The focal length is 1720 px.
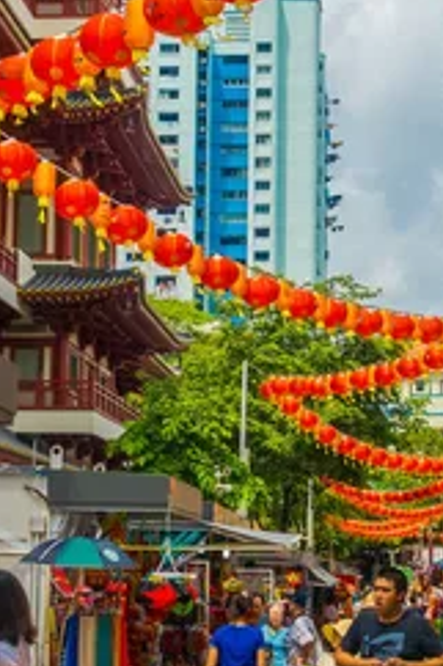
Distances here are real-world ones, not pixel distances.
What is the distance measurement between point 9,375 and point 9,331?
2688 centimetres

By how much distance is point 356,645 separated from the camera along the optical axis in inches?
448

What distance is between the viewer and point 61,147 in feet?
120

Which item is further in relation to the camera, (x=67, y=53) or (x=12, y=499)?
(x=12, y=499)

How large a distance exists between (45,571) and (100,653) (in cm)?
90

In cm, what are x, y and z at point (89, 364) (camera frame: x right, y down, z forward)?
(-293, 70, 3843)

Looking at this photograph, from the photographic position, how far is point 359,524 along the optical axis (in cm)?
5739

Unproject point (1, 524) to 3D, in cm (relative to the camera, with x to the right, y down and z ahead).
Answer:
(-201, 175, 1585)

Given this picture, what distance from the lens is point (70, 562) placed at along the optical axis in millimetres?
14906

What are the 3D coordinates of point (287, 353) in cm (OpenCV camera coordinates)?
(184, 57, 4773)

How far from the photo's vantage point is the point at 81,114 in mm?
35102

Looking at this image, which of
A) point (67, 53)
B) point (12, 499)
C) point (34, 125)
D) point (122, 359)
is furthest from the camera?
point (122, 359)

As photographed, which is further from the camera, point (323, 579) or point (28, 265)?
point (323, 579)

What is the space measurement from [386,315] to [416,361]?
14.8 ft

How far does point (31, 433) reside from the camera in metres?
36.0

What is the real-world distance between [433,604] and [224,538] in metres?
24.9

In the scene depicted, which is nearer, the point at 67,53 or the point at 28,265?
the point at 67,53

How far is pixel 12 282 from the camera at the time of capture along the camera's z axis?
34438 mm

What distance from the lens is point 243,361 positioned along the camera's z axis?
47431mm

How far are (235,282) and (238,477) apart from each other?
69.0 ft

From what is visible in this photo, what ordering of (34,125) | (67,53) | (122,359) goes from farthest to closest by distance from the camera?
(122,359), (34,125), (67,53)

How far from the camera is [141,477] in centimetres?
1686

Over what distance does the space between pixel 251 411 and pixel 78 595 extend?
32.7m
